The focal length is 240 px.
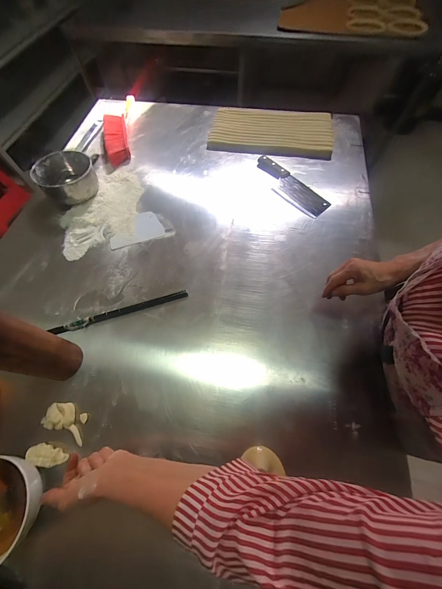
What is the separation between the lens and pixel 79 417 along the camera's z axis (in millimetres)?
479

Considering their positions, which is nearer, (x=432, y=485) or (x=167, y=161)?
(x=432, y=485)

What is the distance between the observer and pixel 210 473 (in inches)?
11.49

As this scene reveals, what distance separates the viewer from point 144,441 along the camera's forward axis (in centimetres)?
45.5

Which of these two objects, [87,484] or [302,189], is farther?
[302,189]

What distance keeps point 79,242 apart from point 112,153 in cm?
34.4

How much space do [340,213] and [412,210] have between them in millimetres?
1519

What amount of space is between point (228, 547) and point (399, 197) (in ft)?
7.28

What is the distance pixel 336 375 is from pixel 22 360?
58.0cm

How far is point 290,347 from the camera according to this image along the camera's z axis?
0.54 m

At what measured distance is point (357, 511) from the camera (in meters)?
0.19

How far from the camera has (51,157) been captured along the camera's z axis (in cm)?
71.8

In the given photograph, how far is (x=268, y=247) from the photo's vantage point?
0.65m

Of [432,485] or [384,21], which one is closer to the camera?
[432,485]

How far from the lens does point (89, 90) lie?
2070 mm

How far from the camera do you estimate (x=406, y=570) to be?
0.482ft

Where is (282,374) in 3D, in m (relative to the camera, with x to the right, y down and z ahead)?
(0.131, 0.172, 0.507)

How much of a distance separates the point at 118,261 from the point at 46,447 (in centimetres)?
43.0

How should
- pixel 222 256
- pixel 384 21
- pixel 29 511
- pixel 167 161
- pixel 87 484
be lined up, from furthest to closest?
pixel 384 21 > pixel 167 161 > pixel 222 256 > pixel 29 511 > pixel 87 484

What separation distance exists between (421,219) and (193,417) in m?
2.11

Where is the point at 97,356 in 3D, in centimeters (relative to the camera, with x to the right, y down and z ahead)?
(-27.8, 14.1, 53.4)

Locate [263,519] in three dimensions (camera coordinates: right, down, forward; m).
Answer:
(0.041, 0.215, 0.226)

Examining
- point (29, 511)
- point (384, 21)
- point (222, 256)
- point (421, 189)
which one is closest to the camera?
point (29, 511)
